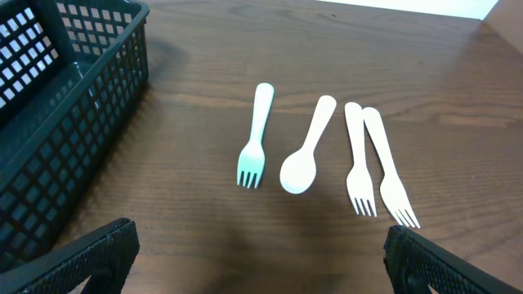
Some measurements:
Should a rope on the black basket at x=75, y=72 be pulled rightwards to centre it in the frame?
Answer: yes
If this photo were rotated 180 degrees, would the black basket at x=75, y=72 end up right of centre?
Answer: yes
